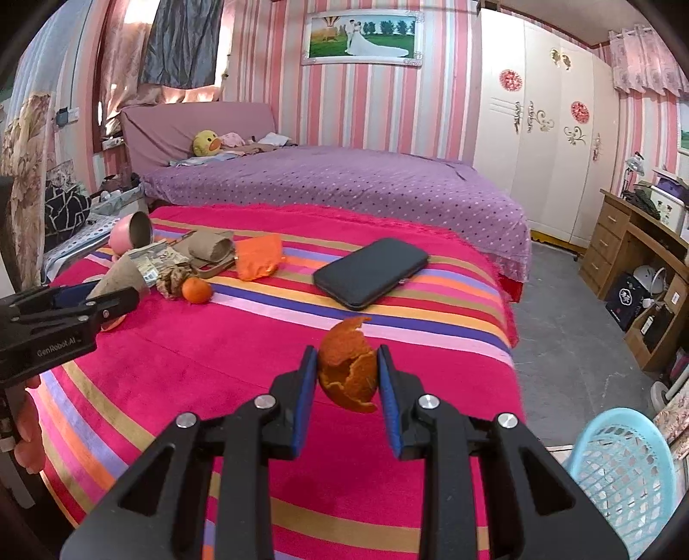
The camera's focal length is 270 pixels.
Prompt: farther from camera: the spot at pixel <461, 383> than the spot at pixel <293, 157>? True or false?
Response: false

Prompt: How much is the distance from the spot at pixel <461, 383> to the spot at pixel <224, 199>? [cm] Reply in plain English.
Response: Roughly 124.3 cm in a straight line.

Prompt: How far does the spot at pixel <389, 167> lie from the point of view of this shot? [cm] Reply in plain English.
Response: The spot at pixel <389, 167> sits about 127.6 cm away.

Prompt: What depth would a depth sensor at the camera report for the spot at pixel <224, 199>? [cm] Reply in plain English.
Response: Estimated at 112.5 cm.

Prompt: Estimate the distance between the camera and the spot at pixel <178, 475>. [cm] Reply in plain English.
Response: I'd estimate 4.1 cm.

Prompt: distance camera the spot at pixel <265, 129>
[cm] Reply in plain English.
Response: Looks like 255.6 cm.

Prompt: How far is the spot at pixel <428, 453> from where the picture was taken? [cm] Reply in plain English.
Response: That's 6.1 cm.

